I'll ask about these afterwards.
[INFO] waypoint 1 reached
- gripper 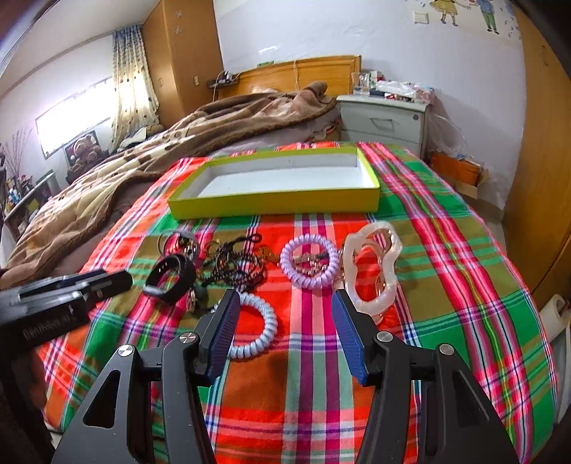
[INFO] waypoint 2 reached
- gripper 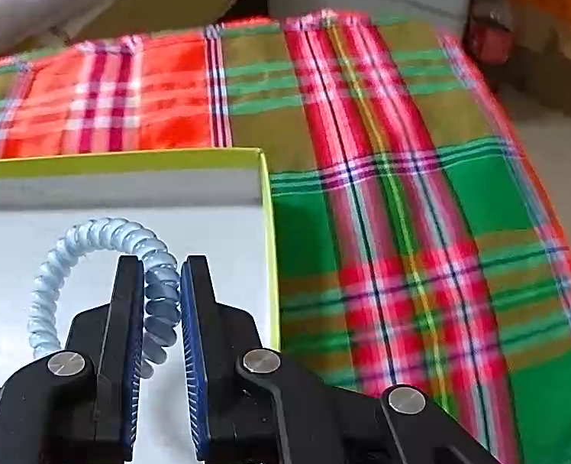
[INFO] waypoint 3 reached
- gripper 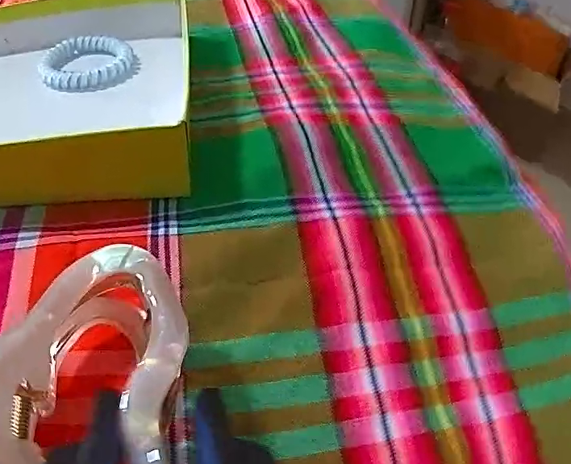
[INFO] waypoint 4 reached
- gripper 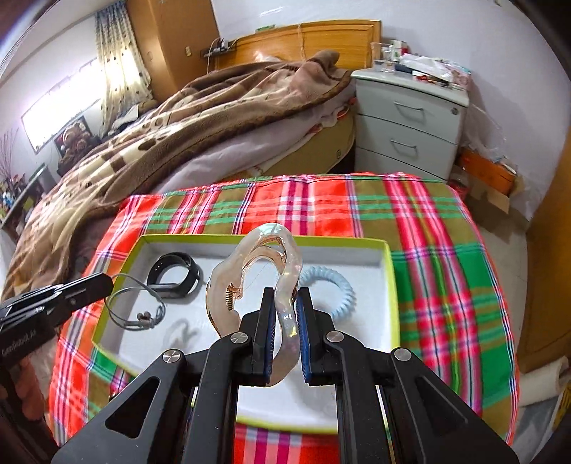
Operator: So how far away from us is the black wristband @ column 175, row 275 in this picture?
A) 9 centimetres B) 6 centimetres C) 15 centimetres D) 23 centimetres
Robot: D
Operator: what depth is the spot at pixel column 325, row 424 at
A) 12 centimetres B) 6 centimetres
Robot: A
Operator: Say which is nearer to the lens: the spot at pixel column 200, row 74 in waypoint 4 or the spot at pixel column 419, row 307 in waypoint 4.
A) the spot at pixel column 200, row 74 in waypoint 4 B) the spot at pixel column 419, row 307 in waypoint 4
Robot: B
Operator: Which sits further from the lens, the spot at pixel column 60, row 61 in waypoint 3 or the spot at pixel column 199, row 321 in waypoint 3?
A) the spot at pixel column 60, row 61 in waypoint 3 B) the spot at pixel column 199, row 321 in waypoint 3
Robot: A
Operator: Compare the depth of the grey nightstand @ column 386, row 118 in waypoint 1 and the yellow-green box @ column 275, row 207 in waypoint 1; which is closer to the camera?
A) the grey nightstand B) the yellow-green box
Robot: B
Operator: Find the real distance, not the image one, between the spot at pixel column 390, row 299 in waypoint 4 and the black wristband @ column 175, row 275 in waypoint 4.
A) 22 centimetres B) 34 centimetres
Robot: A
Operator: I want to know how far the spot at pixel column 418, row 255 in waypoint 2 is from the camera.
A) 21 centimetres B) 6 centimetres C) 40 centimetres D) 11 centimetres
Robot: A
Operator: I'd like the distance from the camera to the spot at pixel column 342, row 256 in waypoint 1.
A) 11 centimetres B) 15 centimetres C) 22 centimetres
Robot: B
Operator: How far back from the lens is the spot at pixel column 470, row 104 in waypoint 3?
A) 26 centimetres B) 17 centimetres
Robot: A
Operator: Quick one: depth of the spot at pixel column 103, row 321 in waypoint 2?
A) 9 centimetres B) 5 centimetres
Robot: A
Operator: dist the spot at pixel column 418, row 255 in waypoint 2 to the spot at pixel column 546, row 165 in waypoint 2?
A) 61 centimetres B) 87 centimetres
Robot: B
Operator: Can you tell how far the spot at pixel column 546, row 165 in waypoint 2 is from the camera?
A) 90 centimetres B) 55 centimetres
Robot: A
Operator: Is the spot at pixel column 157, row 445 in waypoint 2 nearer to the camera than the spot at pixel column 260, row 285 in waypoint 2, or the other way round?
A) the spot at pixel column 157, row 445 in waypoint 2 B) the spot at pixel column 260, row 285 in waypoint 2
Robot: A
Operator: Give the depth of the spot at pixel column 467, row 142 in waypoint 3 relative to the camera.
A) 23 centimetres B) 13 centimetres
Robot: A
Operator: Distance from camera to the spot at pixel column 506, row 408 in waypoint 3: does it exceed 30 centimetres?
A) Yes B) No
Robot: B
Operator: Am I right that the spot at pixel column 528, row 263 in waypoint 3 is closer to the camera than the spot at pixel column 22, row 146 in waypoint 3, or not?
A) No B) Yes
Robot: A
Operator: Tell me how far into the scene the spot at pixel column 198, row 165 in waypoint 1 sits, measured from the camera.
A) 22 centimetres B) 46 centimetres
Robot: B
